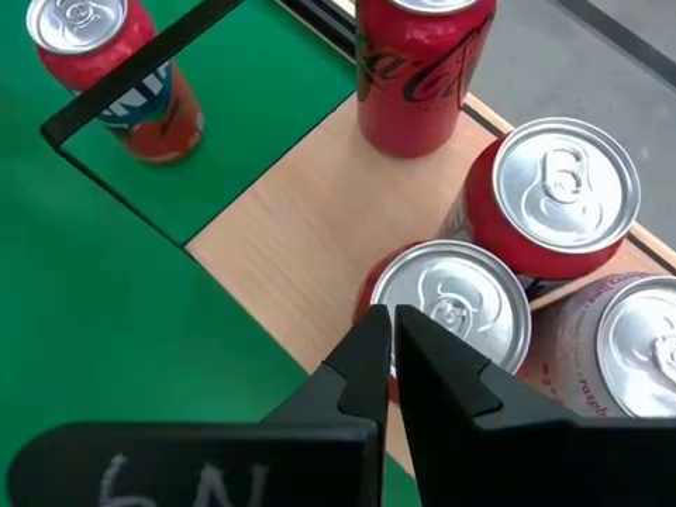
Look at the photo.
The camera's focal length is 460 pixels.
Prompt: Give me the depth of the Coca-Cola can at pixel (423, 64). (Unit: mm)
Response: 206 millimetres.

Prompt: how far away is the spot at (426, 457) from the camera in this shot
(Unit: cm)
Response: 7.9 centimetres.

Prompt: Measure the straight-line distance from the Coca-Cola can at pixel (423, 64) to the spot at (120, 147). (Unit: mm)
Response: 260 millimetres.

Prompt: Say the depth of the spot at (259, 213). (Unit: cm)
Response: 29.5 centimetres.

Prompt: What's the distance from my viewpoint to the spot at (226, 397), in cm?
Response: 30.9 centimetres.

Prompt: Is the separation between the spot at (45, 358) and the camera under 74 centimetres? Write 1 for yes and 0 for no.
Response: 1

